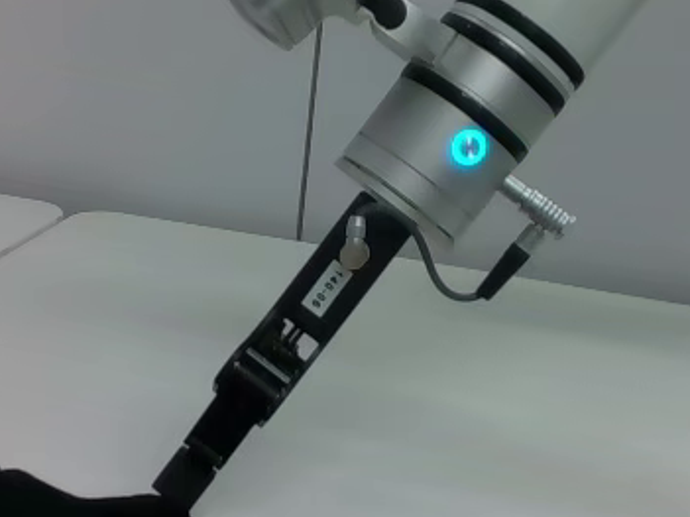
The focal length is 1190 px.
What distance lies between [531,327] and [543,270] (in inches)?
4.18

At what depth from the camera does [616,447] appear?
0.590 metres

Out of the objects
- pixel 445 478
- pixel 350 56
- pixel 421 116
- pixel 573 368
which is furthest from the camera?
pixel 350 56

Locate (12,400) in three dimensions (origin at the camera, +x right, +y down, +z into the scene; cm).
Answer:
(-15.7, 6.7, 55.9)

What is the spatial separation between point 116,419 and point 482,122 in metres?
0.234

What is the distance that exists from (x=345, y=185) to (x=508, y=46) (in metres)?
0.417

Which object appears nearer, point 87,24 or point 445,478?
point 445,478

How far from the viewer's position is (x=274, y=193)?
2.803 feet

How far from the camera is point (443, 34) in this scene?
442 mm

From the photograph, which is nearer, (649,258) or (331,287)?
(331,287)

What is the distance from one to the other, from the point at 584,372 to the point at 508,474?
0.479ft

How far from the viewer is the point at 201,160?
85.6 cm

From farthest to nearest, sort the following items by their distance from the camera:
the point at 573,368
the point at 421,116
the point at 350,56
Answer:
the point at 350,56
the point at 573,368
the point at 421,116

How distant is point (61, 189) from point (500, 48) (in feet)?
1.702

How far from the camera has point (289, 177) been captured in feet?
2.786

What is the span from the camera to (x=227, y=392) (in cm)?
44.8

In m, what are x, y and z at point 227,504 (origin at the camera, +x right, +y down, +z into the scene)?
(-0.049, 0.103, 0.495)

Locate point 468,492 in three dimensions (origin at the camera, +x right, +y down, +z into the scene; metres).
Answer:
(0.054, 0.103, 0.530)

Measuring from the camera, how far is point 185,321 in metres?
0.678

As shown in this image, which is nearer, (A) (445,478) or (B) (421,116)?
(B) (421,116)

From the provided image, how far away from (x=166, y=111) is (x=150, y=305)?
8.09 inches

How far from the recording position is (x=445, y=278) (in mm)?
808

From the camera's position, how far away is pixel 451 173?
433 millimetres
